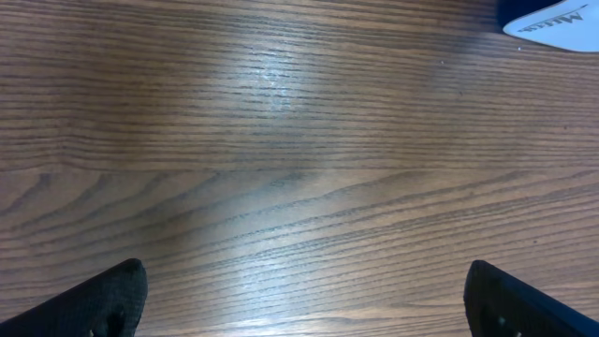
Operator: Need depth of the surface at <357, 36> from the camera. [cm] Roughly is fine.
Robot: 18 cm.
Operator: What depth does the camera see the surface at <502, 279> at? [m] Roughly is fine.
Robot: 0.08 m.
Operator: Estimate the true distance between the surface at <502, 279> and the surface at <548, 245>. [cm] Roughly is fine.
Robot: 27 cm.
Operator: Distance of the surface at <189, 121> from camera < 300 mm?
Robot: Yes.
